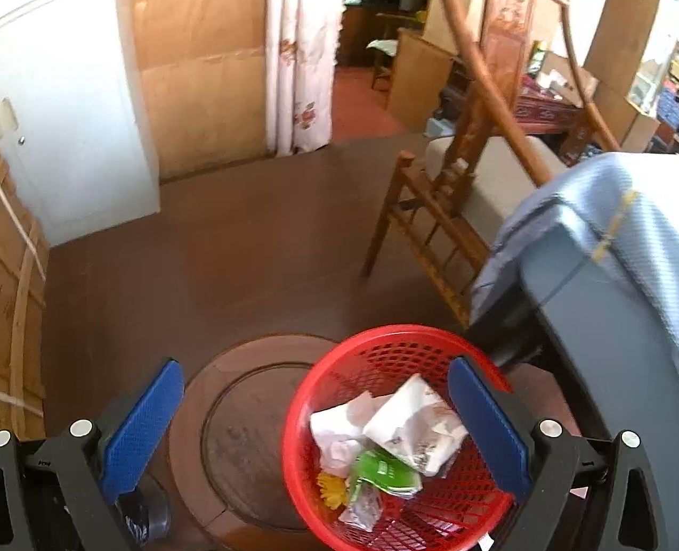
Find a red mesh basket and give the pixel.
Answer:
(370,353)

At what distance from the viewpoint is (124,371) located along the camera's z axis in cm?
71.2

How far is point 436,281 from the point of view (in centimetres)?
69.6

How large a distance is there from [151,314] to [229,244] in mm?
349

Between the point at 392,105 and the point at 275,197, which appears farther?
the point at 392,105

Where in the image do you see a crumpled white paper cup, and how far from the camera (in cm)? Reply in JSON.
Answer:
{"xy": [414, 422], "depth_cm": 26.8}

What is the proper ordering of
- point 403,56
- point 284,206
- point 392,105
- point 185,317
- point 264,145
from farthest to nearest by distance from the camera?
point 392,105, point 403,56, point 264,145, point 284,206, point 185,317

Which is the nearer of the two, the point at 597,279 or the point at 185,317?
the point at 597,279

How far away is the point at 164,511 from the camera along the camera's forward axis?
0.514 metres

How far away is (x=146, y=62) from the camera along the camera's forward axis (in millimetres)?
893

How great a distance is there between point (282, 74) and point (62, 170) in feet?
3.151

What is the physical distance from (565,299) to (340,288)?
81.8cm

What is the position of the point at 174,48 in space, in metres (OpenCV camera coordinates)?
(-0.616, -0.867, 0.912)

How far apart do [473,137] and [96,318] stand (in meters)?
1.055

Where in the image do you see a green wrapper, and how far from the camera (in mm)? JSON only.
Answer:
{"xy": [387, 471], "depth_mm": 259}

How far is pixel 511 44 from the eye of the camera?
566 mm

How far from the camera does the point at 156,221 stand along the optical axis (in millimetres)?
1037

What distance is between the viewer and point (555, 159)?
0.715m

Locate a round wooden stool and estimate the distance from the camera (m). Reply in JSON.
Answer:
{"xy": [252, 438], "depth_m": 0.359}

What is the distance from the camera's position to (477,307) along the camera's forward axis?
305 millimetres

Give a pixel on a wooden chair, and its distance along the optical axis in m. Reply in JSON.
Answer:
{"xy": [444, 224], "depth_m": 0.612}

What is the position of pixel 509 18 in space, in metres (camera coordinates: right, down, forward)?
(0.412, -0.588, 0.510)
